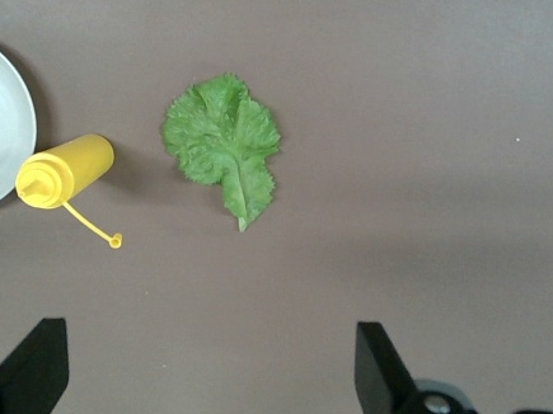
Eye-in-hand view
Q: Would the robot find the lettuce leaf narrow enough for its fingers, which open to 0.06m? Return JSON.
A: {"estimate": false}
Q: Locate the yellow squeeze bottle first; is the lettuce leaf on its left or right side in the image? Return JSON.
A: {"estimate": "right"}
